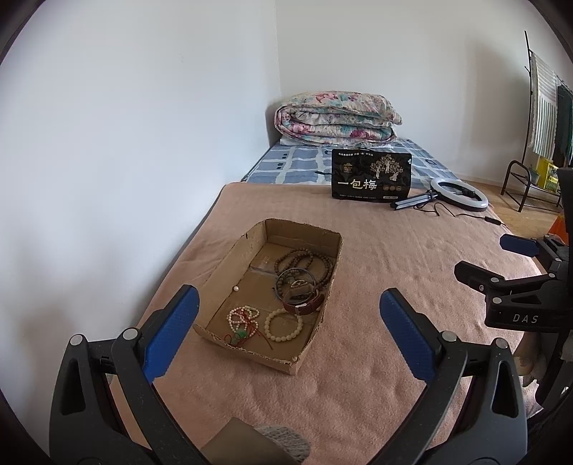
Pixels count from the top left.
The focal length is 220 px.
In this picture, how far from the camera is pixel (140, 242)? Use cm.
~35.8 cm

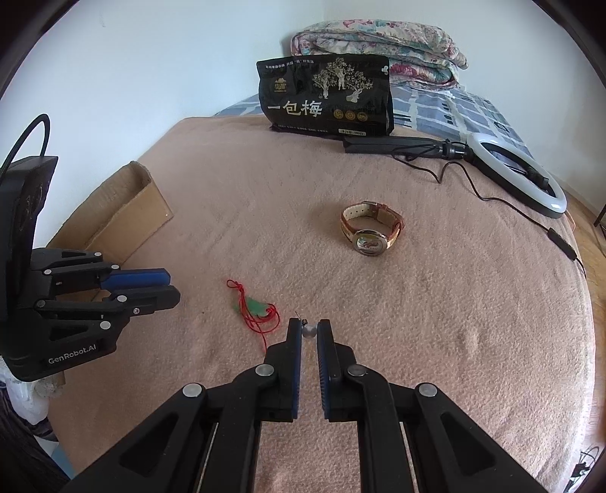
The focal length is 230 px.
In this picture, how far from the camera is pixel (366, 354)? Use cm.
~16.0 cm

